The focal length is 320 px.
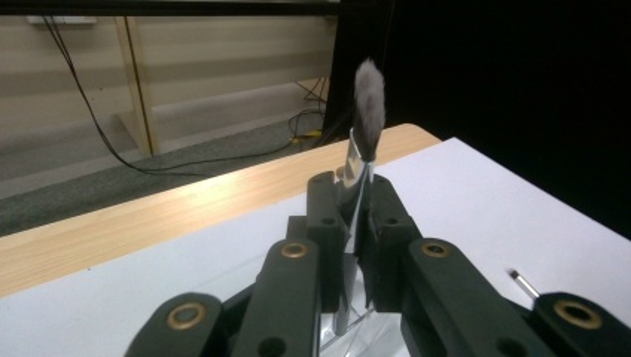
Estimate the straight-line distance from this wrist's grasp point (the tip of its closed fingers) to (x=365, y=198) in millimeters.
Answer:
30

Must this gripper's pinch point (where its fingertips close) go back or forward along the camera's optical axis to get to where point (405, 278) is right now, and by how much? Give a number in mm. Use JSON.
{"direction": "back", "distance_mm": 38}

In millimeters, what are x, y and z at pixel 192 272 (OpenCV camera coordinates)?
(-120, 91, 311)

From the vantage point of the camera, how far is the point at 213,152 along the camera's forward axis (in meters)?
1.62

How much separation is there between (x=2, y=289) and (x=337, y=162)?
41.8cm

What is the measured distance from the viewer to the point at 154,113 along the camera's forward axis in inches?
54.73

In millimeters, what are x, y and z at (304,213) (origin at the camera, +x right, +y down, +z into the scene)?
(-15, 43, 400)

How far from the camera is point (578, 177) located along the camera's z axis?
0.92 m

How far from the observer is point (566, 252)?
0.42m

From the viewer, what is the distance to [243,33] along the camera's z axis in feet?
4.67

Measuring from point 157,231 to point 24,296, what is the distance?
12.5 cm

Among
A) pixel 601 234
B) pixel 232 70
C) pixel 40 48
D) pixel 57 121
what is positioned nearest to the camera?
pixel 601 234

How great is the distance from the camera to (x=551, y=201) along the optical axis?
0.50 m

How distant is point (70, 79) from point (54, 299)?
1.12 metres

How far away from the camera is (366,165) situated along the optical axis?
0.08 meters

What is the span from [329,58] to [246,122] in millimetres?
600

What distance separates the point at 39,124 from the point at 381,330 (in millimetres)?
1351

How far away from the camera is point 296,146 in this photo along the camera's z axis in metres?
1.79

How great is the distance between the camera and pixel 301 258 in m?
0.07

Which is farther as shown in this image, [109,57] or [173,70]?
[173,70]

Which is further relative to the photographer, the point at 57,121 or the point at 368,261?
the point at 57,121

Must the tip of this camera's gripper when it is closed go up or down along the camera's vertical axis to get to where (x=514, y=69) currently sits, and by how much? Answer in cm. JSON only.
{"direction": "up", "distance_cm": 34.5}

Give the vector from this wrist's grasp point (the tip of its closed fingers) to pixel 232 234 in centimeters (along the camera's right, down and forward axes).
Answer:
(-10.1, 5.4, 24.2)

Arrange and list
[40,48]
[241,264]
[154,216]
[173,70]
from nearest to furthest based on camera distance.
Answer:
[241,264] < [154,216] < [40,48] < [173,70]

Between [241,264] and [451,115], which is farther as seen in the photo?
[451,115]

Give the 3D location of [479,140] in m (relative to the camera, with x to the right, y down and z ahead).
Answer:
(0.584, -0.135, 1.147)

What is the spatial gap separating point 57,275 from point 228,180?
21.4 cm
